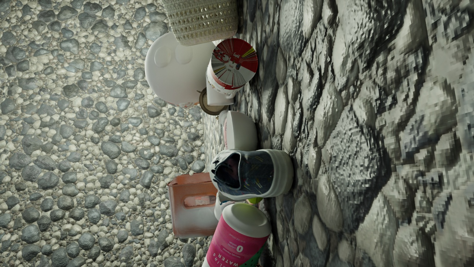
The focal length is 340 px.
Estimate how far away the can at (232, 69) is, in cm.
66.5
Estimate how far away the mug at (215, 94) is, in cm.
91.9
